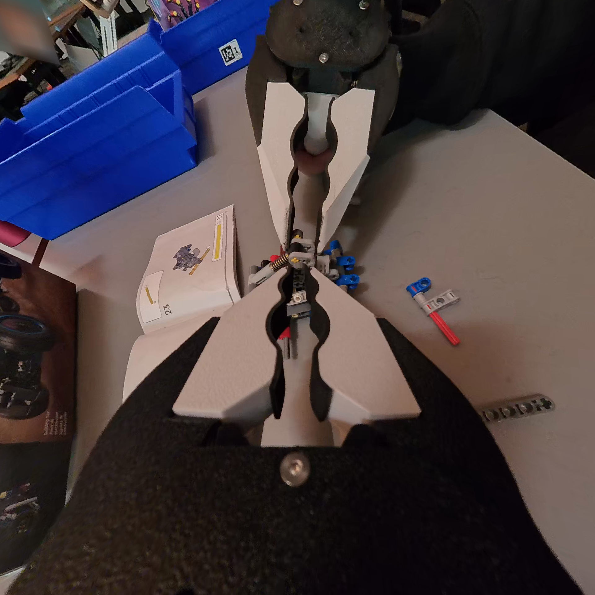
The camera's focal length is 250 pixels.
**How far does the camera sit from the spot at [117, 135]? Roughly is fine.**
29 centimetres

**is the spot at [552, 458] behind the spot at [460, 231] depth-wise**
No

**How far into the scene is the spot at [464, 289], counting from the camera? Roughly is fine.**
17 centimetres

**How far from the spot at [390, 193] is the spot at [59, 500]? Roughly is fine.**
35 centimetres

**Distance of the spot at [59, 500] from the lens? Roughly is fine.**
18 centimetres

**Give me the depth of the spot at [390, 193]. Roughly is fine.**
23 centimetres

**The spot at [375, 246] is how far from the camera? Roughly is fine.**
21 centimetres

